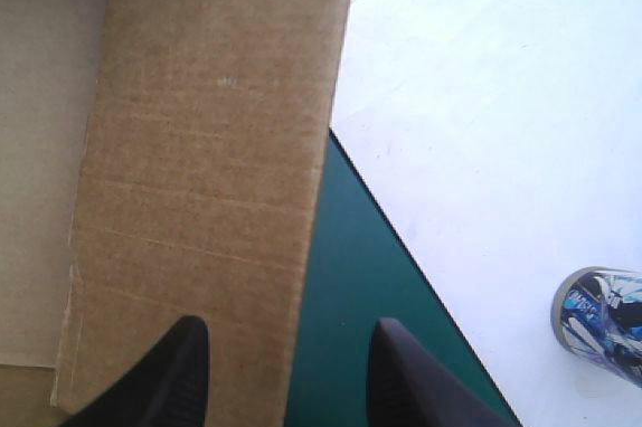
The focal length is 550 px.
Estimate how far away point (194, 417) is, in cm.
10.6
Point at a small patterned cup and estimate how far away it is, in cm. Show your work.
Pixel: (603, 311)
Edge pixels: (596, 266), (596, 363)
Size in pixels = 363 - 266 = 97 px
Actual size ≈ 5.1 cm
Distance from the camera = focal length * actual size / size in pixels = 550 * 5.1 / 97 = 28.9 cm
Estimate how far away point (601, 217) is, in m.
0.30
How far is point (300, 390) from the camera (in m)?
0.28
